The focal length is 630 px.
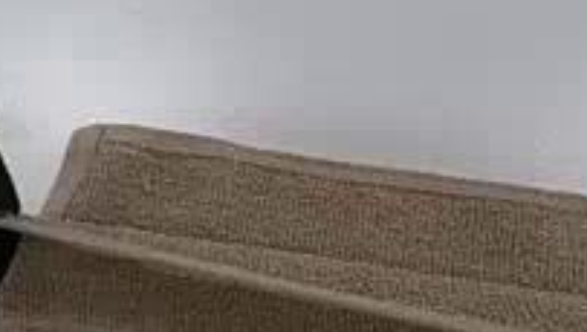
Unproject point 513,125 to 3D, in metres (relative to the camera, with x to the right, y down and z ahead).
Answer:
(0.080, -0.014, 0.243)

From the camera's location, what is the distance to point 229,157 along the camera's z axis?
8.80 inches

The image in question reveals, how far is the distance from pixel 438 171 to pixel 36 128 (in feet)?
0.506

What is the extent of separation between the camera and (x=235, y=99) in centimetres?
24.8

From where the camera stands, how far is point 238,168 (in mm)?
221

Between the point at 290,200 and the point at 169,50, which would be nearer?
the point at 290,200

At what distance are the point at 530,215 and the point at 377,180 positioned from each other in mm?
50

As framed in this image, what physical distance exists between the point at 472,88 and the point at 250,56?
88 millimetres

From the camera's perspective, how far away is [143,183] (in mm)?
217

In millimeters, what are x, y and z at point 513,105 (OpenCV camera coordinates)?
(81, -22, 247)

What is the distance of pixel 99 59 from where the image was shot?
0.261 m

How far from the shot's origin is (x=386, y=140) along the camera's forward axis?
239mm

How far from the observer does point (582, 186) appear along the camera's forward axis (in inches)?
9.01

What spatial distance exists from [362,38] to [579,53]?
0.083m

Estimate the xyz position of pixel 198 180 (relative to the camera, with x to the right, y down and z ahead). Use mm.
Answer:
(-34, 5, 218)

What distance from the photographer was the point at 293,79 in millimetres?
254

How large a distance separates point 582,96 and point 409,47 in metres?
0.067

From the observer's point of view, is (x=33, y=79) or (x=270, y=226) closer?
(x=270, y=226)

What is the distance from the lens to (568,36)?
266 mm

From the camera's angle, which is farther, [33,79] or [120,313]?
[33,79]

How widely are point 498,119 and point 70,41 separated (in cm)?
17.7
